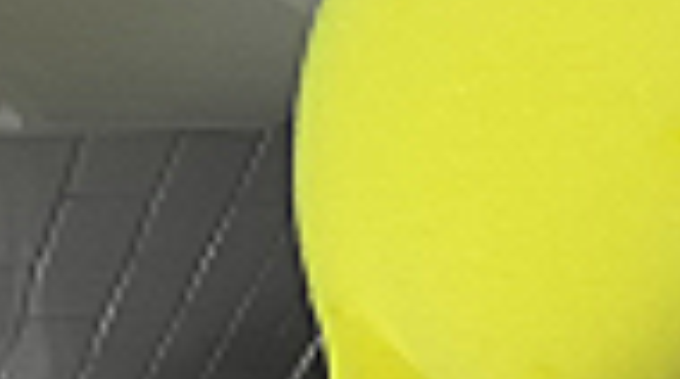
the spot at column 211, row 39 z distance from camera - 32.8 centimetres.
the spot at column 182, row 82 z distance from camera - 34.2 centimetres.
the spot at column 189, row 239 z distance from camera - 68.5 centimetres.
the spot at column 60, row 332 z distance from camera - 68.9 centimetres.
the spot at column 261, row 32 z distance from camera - 33.2 centimetres.
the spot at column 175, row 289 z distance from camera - 72.6 centimetres.
